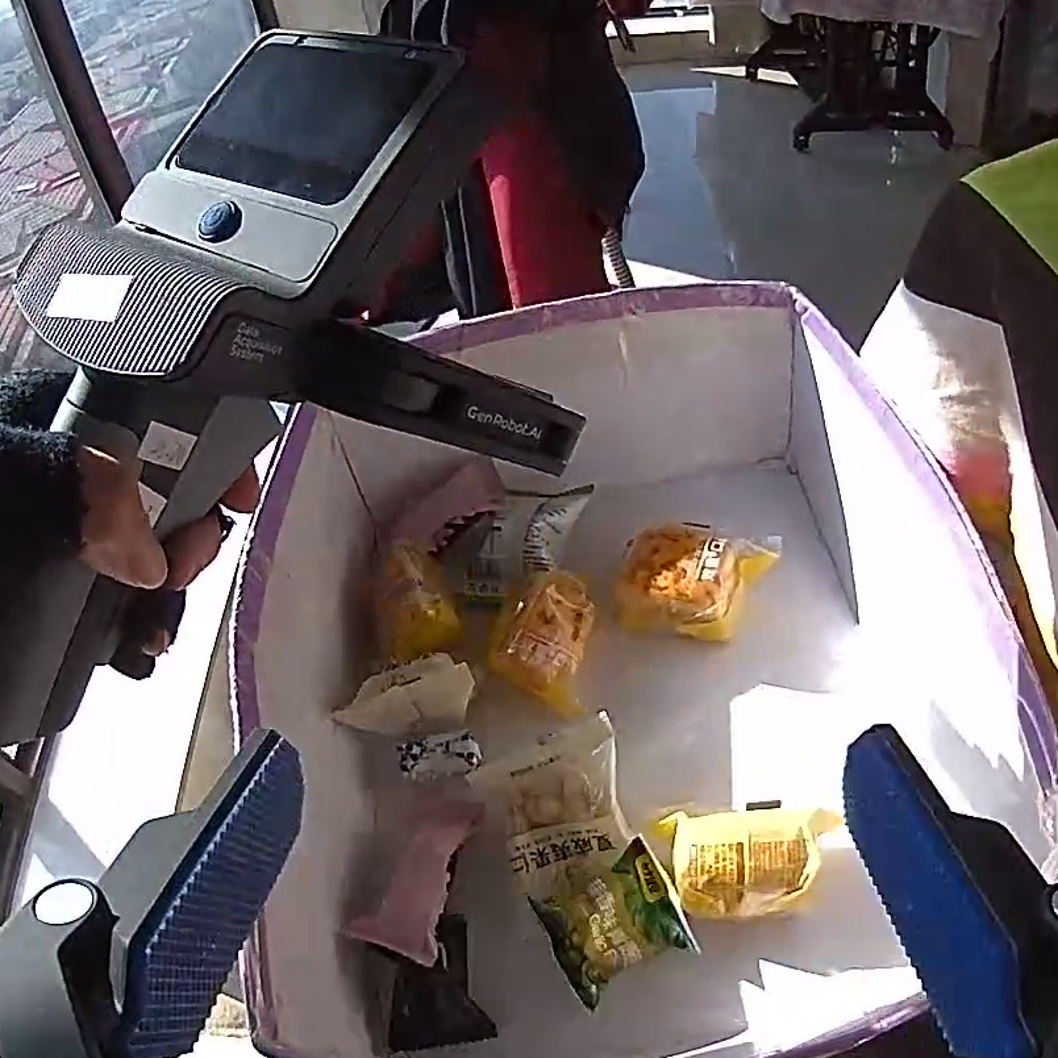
Keeping the yellow snack pack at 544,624 visible while masking the yellow packet at 749,861, from which side of the image should a card slide in: left or right? right
After mirroring the image horizontally, which of the two has the smaller x coordinate, the yellow snack pack or the yellow packet at 749,861? the yellow packet
If you crop this photo from the bottom edge upward, is the yellow snack pack the last of the two to be cut away, compared with the green packet at 603,920? yes
Counting pixel rows from the top of the image, which of the yellow snack pack or the green packet at 603,920 has the higher row index? the green packet
